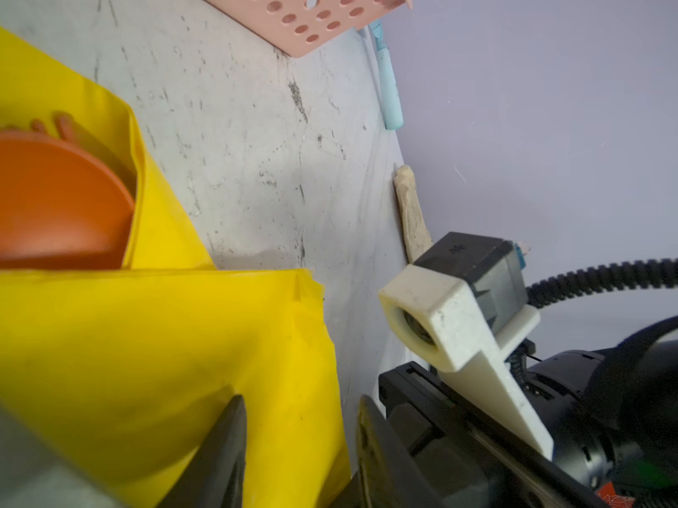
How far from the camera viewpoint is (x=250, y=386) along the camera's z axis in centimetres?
10.2

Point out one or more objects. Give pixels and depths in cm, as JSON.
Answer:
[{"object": "orange spoon bowl", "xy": [14, 202], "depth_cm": 5.2}]

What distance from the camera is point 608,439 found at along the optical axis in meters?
0.163

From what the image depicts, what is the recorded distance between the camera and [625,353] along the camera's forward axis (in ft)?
0.512

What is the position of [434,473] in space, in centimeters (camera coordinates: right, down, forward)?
(3.8, 8.5, 12.5)

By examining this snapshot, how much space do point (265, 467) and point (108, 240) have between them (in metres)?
0.089

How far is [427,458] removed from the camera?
13.0cm

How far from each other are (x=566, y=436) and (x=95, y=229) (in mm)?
209

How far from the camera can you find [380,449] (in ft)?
0.239

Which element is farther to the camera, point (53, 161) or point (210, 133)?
point (210, 133)

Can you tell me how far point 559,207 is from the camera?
1.802ft

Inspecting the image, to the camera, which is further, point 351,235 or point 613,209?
point 613,209

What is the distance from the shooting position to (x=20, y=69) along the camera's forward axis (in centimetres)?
6.2

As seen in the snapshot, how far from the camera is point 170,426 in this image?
75 millimetres

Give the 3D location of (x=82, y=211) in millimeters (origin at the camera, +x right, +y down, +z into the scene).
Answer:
(-62, -10, 62)

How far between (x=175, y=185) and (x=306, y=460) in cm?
11.5

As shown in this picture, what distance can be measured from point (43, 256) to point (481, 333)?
130mm

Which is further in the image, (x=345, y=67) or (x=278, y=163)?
(x=345, y=67)
